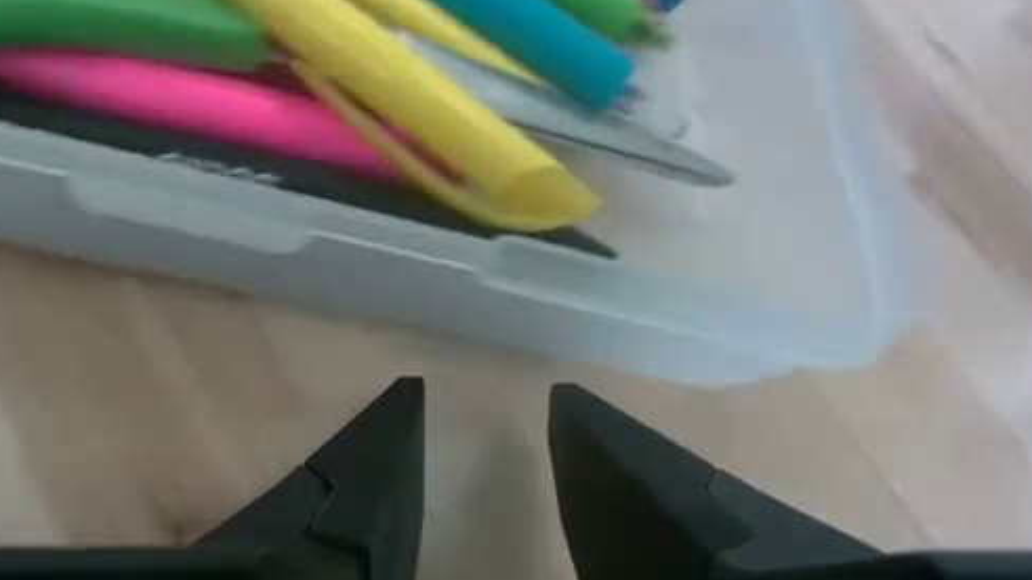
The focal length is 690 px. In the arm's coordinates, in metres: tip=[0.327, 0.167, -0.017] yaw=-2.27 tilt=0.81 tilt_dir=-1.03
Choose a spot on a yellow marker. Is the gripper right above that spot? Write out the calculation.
Yellow marker: at (360, 64)
Spot straight below the gripper: (480, 412)
Error right in the image ~ -0.028 m
Error up in the image ~ 0.041 m
Image right, in the arm's axes = (cos(yaw), sin(yaw)) = (cos(-2.27), sin(-2.27)) = (-0.644, -0.765)
Image up, in the arm's axes = (-sin(yaw), cos(yaw)) = (0.765, -0.644)
Move = error right * image right + error up * image up = -0.028 * (-0.644, -0.765) + 0.041 * (0.765, -0.644) = (0.049, -0.005) m
New position = tip + move = (0.327, 0.167) + (0.049, -0.005) = (0.376, 0.162) m
Length of the move = sqrt(0.049**2 + (-0.005)**2) = 0.049 m
Lined up (within 0.02 m)? 0.049 >= 0.02, so no
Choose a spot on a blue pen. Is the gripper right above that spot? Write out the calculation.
Blue pen: at (473, 3)
Spot straight below the gripper: (480, 412)
Error right in the image ~ -0.010 m
Error up in the image ~ 0.060 m
Image right, in the arm's axes = (cos(yaw), sin(yaw)) = (cos(-2.27), sin(-2.27)) = (-0.644, -0.765)
Image up, in the arm's axes = (-sin(yaw), cos(yaw)) = (0.765, -0.644)
Move = error right * image right + error up * image up = -0.010 * (-0.644, -0.765) + 0.060 * (0.765, -0.644) = (0.052, -0.031) m
New position = tip + move = (0.327, 0.167) + (0.052, -0.031) = (0.379, 0.136) m
Length of the move = sqrt(0.052**2 + (-0.031)**2) = 0.061 m
Lined up (within 0.02 m)? 0.061 >= 0.02, so no
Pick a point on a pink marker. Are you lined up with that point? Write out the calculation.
Pink marker: at (171, 97)
Spot straight below the gripper: (480, 412)
Error right in the image ~ -0.053 m
Error up in the image ~ 0.038 m
Image right, in the arm's axes = (cos(yaw), sin(yaw)) = (cos(-2.27), sin(-2.27)) = (-0.644, -0.765)
Image up, in the arm's axes = (-sin(yaw), cos(yaw)) = (0.765, -0.644)
Move = error right * image right + error up * image up = -0.053 * (-0.644, -0.765) + 0.038 * (0.765, -0.644) = (0.063, 0.016) m
New position = tip + move = (0.327, 0.167) + (0.063, 0.016) = (0.390, 0.183) m
Length of the move = sqrt(0.063**2 + 0.016**2) = 0.065 m
Lined up (within 0.02 m)? 0.065 >= 0.02, so no
